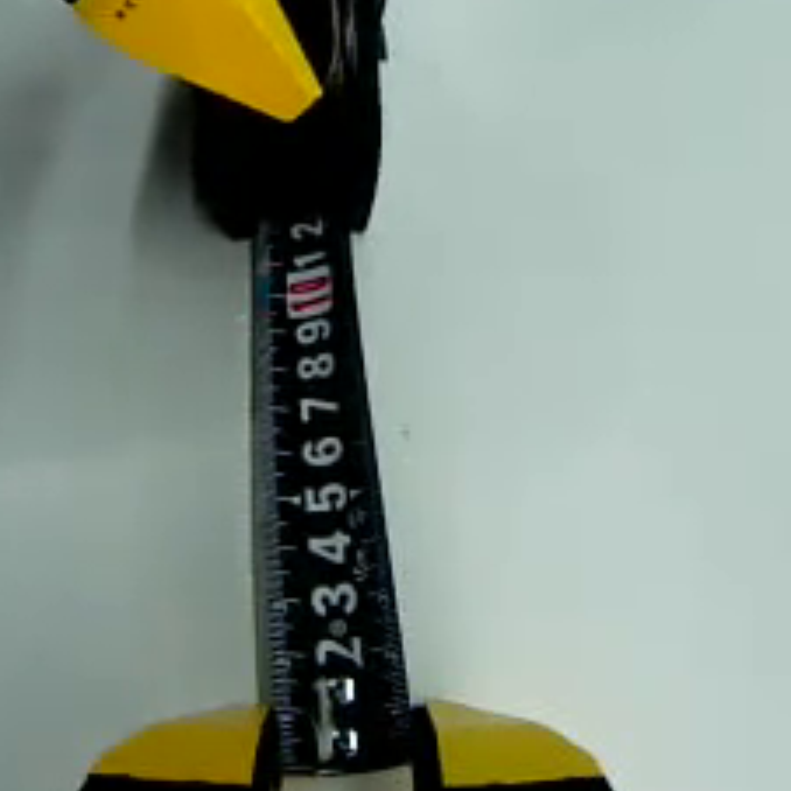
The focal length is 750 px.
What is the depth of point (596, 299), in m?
0.17
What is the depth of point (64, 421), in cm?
16.4
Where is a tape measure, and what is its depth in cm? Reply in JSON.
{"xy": [334, 656], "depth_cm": 11.8}
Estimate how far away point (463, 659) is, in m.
0.13
